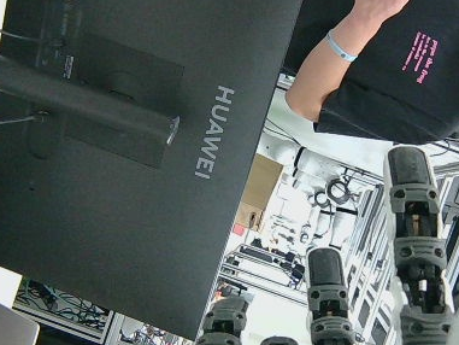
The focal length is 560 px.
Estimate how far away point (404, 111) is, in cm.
117.6
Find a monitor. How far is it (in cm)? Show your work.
Location: (175, 22)
Endpoints: (19, 62), (259, 136)
Size in the image = √((259 − 19)² + (136 − 62)²) = 251 px
Real size ≈ 25.5 cm
Depth = focal length × real size ÷ size in the image = 560 × 25.5 ÷ 251 = 56.9 cm
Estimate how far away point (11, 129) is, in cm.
65.7
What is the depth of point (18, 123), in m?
0.653
